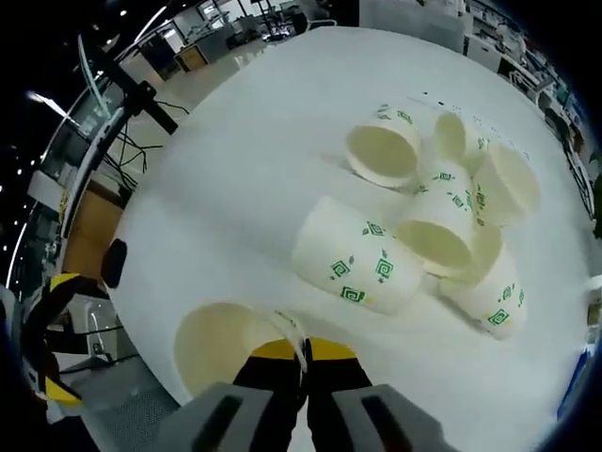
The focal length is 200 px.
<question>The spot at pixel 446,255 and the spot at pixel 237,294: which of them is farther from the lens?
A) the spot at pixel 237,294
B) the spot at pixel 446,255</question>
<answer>A)</answer>
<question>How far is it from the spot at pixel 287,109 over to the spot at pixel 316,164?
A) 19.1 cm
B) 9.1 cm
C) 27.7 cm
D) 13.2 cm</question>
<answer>D)</answer>
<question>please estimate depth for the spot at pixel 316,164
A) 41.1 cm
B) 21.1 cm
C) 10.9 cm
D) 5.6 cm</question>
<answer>B)</answer>
